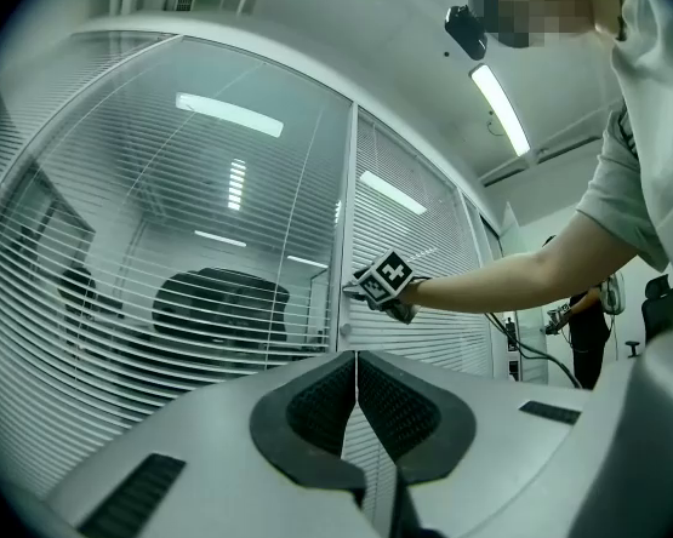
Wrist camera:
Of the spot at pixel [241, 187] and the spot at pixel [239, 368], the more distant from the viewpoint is the spot at pixel [241, 187].
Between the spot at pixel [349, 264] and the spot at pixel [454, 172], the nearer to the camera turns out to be the spot at pixel [349, 264].
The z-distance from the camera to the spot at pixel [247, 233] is 432 mm.
